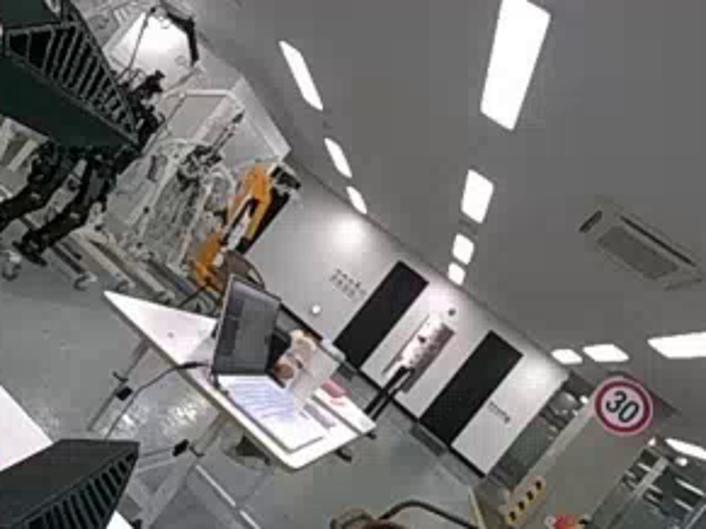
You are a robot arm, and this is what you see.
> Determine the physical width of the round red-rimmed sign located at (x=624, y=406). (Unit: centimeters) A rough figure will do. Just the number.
47
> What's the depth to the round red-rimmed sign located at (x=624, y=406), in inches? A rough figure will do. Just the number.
171
